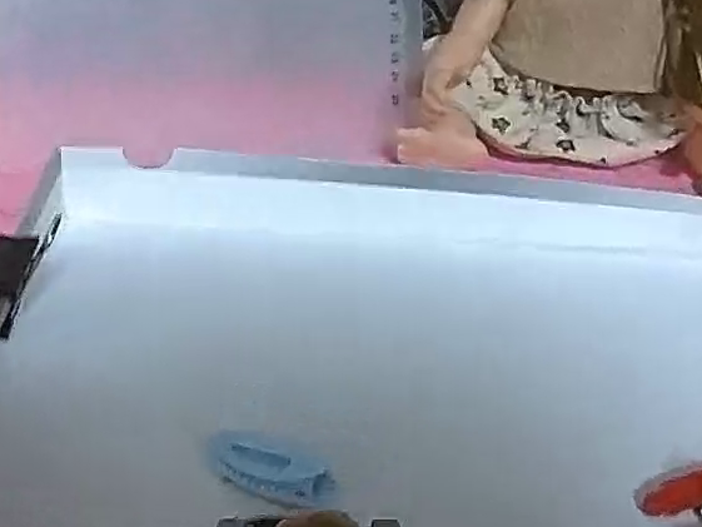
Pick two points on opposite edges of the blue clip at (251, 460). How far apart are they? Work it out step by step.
Physical size ≈ 3.9 cm
Opposite edges: (208, 442), (330, 494)
Size in the image = sqrt((330 - 208)^2 + (494 - 442)^2) = 133 px
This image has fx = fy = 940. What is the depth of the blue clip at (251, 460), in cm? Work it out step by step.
Depth = focal length * physical size / size in the image = 940 * 3.9 / 133 = 27.6 cm
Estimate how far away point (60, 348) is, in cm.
30.7
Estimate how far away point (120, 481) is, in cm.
26.4
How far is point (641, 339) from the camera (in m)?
0.349
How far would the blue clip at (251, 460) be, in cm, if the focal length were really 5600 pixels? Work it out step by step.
Depth = focal length * physical size / size in the image = 5600 * 3.9 / 133 = 164.2 cm
